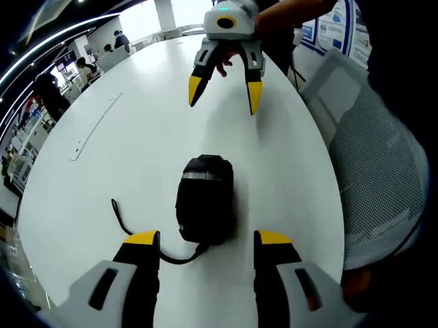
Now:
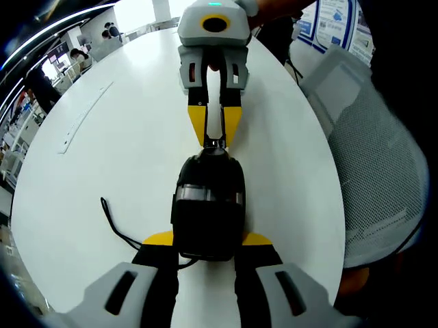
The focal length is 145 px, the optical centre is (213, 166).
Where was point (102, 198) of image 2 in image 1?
[112, 199]
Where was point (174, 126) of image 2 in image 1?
[181, 134]
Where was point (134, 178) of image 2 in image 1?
[143, 181]
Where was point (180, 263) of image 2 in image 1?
[182, 258]
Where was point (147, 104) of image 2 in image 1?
[156, 113]
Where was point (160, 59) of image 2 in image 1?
[167, 69]
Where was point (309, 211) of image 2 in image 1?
[311, 212]
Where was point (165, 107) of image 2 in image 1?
[172, 116]
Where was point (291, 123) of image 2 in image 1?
[293, 127]
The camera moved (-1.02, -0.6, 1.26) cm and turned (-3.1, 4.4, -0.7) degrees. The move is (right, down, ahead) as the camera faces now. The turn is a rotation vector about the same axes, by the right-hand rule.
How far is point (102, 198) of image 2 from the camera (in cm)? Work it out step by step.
In image 1: (112, 199)
Lens distortion: too large to triangulate
Depth ~ 15.8 cm
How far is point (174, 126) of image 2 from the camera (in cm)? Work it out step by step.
In image 1: (181, 134)
Lens distortion: small
With the camera's turn undone = (181, 134) rotated by (3.1, -4.4, 0.7) degrees = (169, 124)
Parallax in x = 169 - 174 = -5 px, too small to triangulate
Depth ~ 22.1 cm
